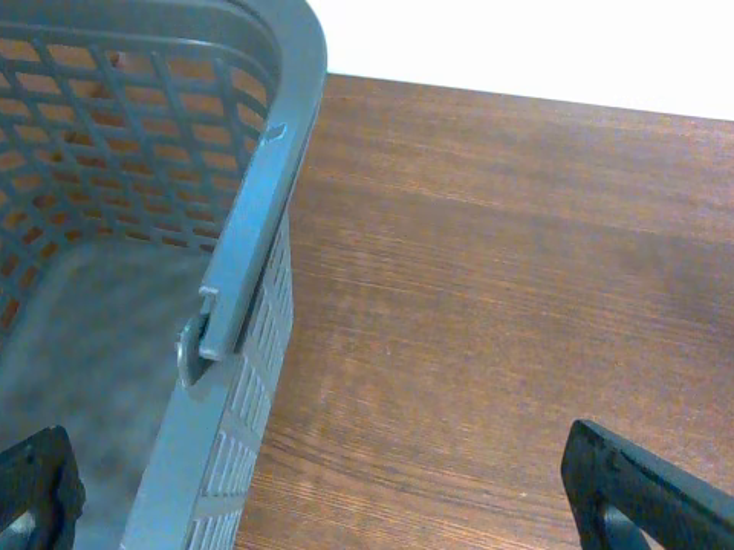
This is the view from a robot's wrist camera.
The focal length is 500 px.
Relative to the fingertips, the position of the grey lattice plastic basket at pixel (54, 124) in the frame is higher.
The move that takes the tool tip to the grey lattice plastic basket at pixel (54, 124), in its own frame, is 18.3 cm to the left, 1.7 cm up and 27.7 cm forward.
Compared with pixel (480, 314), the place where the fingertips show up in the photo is lower.
